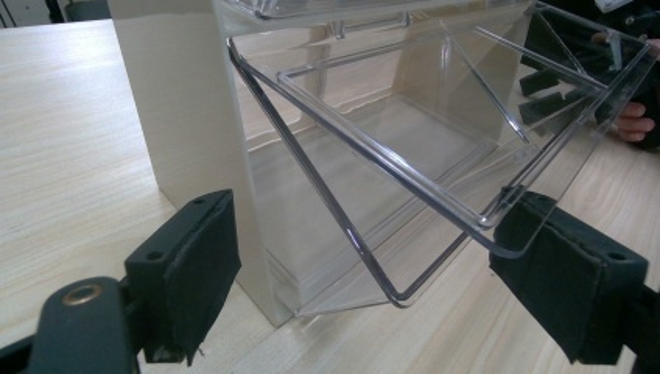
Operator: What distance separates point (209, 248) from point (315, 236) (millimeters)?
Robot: 130 mm
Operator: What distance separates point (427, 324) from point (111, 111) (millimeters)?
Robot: 282 mm
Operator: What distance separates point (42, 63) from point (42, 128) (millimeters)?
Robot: 116 mm
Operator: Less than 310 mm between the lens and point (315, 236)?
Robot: yep
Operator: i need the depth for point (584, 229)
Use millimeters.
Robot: 72 mm
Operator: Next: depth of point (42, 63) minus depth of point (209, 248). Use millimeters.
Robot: 236 mm
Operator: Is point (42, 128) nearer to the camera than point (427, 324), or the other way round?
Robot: point (427, 324)
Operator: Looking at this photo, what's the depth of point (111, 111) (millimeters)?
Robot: 273 mm
